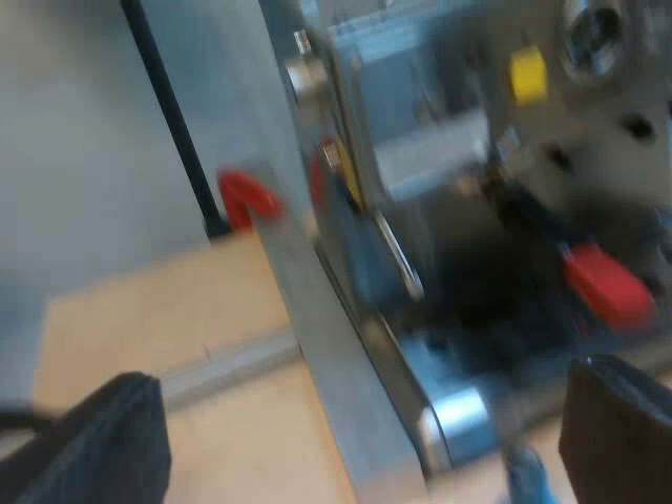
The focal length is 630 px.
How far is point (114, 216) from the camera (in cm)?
128.0
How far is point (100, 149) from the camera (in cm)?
120.2
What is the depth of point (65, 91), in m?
1.133
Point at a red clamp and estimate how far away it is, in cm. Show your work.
Position in the image: (610, 289)
Edge pixels: (567, 254), (646, 320)
Size in pixels = √((646 − 567)² + (320 − 254)²) = 103 px
Physical size ≈ 5.4 cm
Distance = focal length × physical size / size in pixels = 630 × 5.4 / 103 = 33.0 cm
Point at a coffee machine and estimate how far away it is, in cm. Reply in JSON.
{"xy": [484, 139], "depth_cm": 38.1}
